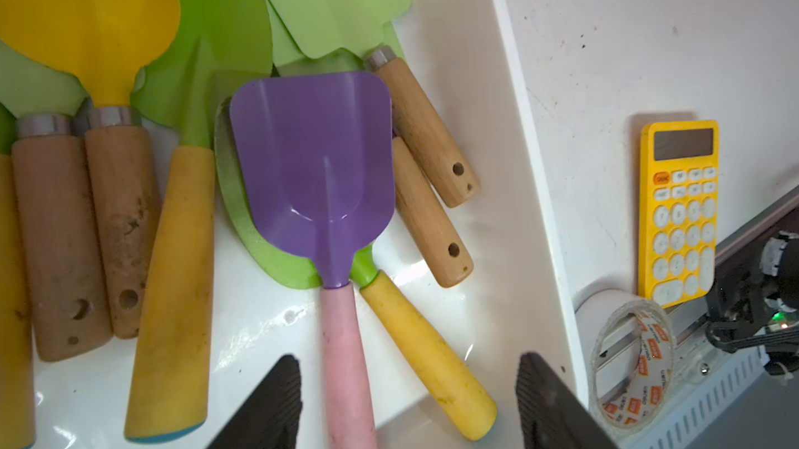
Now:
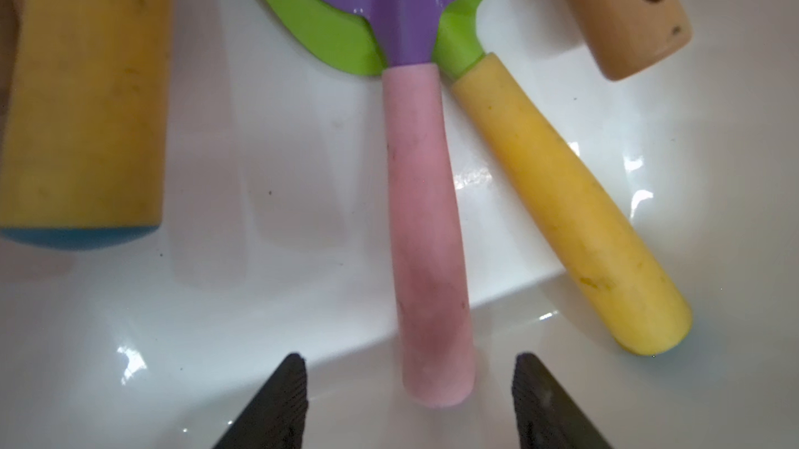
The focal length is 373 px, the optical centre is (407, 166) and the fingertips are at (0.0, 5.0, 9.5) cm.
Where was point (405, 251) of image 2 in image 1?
[336, 400]
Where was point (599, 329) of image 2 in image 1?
[452, 427]
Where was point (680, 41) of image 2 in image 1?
[468, 273]
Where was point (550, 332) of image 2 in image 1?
[427, 434]
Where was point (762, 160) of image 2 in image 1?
[515, 321]
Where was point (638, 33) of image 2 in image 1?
[449, 270]
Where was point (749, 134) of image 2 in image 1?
[508, 307]
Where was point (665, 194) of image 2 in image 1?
[482, 336]
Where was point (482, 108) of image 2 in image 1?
[378, 305]
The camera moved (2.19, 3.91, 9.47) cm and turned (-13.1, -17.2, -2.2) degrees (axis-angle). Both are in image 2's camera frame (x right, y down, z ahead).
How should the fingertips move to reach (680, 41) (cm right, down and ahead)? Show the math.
Match in image 1: (468, 273)
Lens distortion: small, but non-square pixels can throw off triangulation
Depth by eye ≈ 8.9 cm
Right of the camera ≈ 6.5 cm
Down from the camera ≈ -2.8 cm
Offset = (right, down, depth) - fingertips = (6.5, -2.8, 8.9) - (0.0, 5.0, 9.5) = (6.5, -7.8, -0.6) cm
Between the fingers? no
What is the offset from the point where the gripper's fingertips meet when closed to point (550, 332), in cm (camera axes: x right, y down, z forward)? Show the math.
Match in image 1: (427, 434)
Lens distortion: small
Corrected for the turn = (427, 434) rotated by (13.1, 17.2, 2.2) degrees = (527, 334)
Disparity in x = 527 - 550 = -23 px
Pixels from centre = 527 - 407 = 120 px
Depth = (focal length × move right - pixels from centre × move ahead) / disparity = (373 × 2.19 - 120 × 9.47) / (-23) = (816.87 - 1136.4) / (-23) = -319.53 / (-23) = 13.9 cm
Right of the camera ≈ 5.3 cm
Down from the camera ≈ 5.8 cm
Offset = (right, down, depth) - fingertips = (5.3, 5.8, 13.9) - (0.0, 5.0, 9.5) = (5.3, 0.8, 4.4) cm
Between the fingers? no
